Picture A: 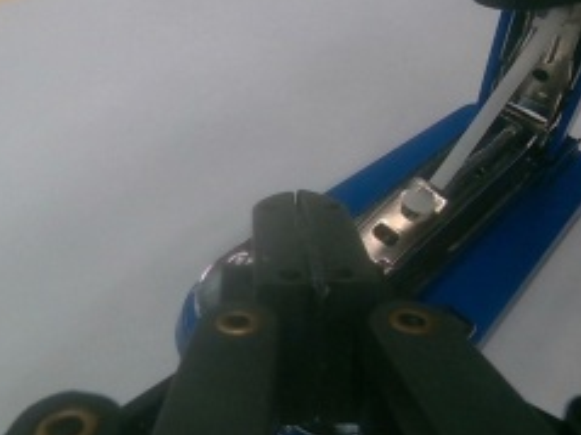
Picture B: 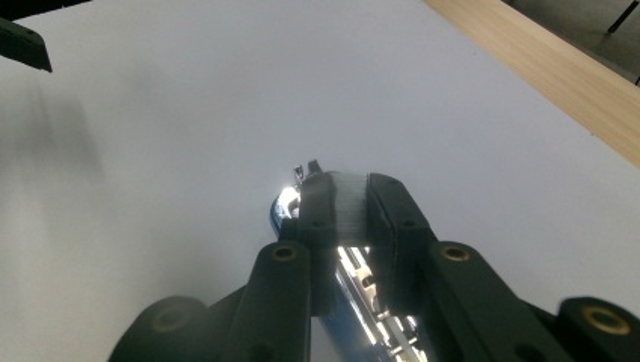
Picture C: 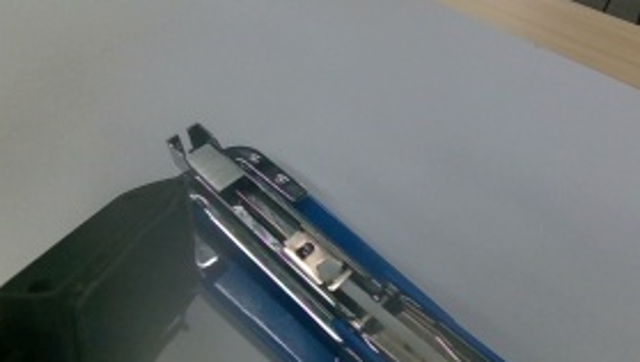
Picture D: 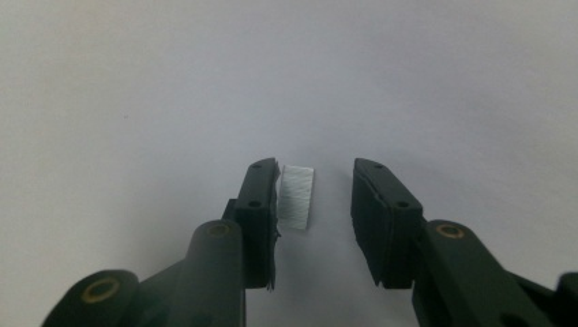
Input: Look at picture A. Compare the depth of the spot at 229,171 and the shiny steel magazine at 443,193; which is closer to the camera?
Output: the shiny steel magazine at 443,193
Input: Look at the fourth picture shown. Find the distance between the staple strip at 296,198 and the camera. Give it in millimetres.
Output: 124 mm
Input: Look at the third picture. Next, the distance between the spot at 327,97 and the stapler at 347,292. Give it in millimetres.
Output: 137 mm
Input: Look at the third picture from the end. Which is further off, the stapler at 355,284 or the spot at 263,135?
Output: the spot at 263,135
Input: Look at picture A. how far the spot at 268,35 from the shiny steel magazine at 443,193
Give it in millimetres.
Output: 129 mm
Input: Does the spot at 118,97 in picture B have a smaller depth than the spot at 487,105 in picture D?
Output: no
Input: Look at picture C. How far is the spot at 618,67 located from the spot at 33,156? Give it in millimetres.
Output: 340 mm
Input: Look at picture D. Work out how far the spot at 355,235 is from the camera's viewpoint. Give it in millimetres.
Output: 117 mm
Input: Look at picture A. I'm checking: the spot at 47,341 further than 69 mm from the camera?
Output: yes
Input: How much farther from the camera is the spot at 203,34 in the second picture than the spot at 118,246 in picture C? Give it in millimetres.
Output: 253 mm
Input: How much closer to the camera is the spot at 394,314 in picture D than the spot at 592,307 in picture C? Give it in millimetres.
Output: 65 mm
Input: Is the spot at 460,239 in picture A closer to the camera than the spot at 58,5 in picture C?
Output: yes
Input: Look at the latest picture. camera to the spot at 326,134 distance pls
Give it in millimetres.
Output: 128 mm
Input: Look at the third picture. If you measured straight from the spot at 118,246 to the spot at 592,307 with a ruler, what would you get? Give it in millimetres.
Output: 172 mm
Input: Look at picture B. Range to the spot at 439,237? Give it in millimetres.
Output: 201 mm
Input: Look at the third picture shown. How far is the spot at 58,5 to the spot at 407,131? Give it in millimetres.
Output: 263 mm
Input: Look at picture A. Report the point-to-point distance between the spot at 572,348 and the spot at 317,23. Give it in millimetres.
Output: 160 mm
